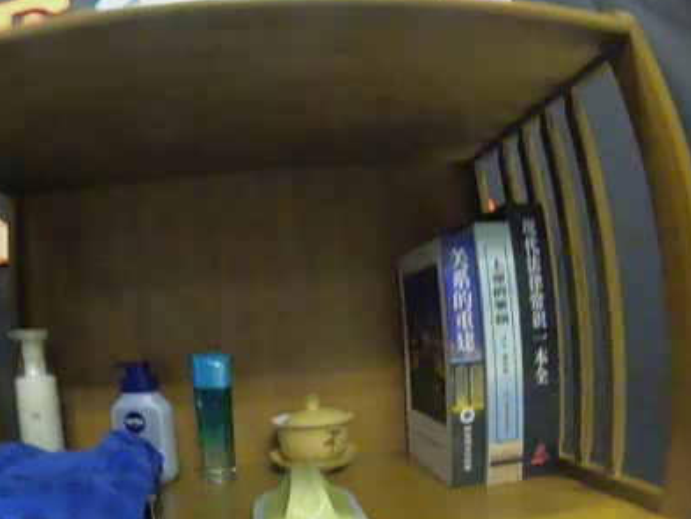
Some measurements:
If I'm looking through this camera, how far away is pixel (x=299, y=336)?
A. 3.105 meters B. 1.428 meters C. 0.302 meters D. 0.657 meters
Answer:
D.
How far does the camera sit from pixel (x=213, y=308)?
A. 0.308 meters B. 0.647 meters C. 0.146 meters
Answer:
B.
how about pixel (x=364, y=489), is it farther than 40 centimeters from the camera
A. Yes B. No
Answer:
A.
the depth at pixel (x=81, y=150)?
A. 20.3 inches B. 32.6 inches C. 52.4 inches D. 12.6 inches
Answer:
A.
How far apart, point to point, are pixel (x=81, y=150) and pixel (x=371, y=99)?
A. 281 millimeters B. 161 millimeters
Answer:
A.
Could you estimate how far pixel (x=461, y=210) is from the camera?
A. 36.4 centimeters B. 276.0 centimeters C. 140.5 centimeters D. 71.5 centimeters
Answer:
D.
